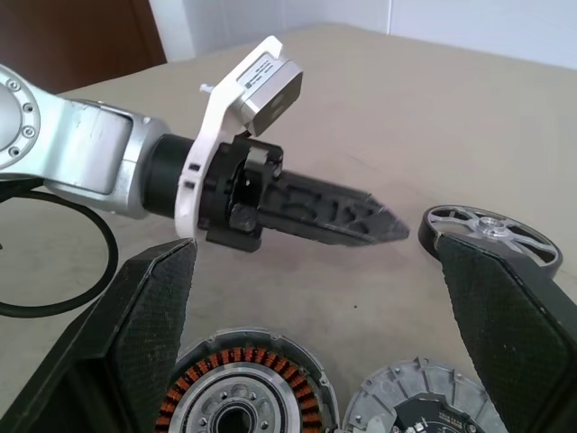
Operator: Compare the depth of the motor housing at (244, 393) and the point at (224, 296). Which is farther? Tell me briefly.
Robot: The point at (224, 296) is further.
Operator: Check whether the distance from the camera to the silvery finned lid at (416, 403) is below 9 cm. (yes/no)
Robot: No.
Operator: Give me the depth of the point at (164, 350). Use centimetres. Tell me briefly.
Robot: Roughly 7.6 cm.
Operator: Checking: how far is the point at (230, 236) from my camera right now (centimetres)? Tell me briefly.
Robot: It's 17.9 cm away.
Operator: Which has the larger distance to the camera, the point at (226, 344) or the point at (173, 37)? Tell me briefly.
Robot: The point at (173, 37), by depth.
Operator: Depth check: which is nearer the camera, the point at (97, 130) or the point at (482, 256)? Tell me briefly.
Robot: the point at (482, 256)
Operator: Find the distance between the motor housing at (244, 393) and the silvery finned lid at (416, 403). Use centimetres. Tell me briefly.
Robot: That's roughly 6.8 cm.
